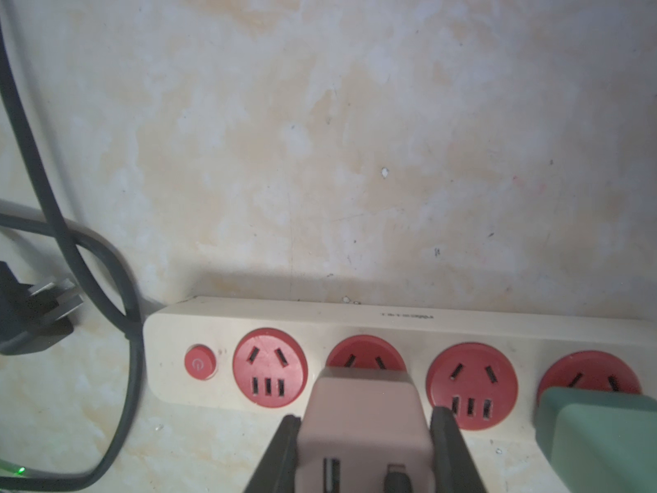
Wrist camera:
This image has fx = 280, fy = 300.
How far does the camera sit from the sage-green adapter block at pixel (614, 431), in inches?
Somewhere near 3.2 inches.
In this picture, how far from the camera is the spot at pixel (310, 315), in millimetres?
Close to 128 millimetres.
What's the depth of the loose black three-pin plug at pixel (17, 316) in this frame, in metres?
It's roughly 0.151 metres from the lens.
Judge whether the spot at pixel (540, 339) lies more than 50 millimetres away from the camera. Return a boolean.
true
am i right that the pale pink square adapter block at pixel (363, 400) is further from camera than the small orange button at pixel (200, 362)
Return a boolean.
false
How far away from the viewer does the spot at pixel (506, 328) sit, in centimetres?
11.3 centimetres or so.
